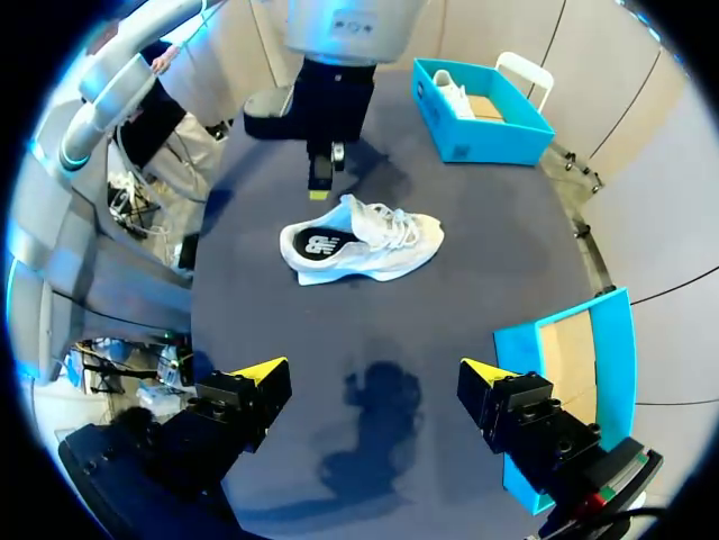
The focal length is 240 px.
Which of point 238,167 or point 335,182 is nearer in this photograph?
point 335,182

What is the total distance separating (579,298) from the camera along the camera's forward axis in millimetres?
414

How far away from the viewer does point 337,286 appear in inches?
17.27

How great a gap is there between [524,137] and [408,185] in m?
0.328

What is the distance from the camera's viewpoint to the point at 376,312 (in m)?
0.424

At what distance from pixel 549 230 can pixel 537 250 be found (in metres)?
0.084

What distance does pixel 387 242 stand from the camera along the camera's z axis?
0.371 metres

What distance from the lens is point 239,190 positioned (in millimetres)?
518

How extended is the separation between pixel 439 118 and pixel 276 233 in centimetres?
46.8

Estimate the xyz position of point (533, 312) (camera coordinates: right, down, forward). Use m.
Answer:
(0.329, 0.074, 0.412)

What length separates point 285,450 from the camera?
0.346 metres

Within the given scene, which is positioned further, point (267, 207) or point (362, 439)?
point (267, 207)

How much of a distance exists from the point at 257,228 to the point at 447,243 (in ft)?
1.357

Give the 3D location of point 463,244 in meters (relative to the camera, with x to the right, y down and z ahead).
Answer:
(0.179, -0.065, 0.457)

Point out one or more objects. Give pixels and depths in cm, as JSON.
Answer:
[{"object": "shoe", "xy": [366, 239], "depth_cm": 33.4}]

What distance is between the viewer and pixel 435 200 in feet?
1.600

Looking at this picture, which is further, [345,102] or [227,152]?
[227,152]

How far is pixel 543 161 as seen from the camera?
4.996 feet
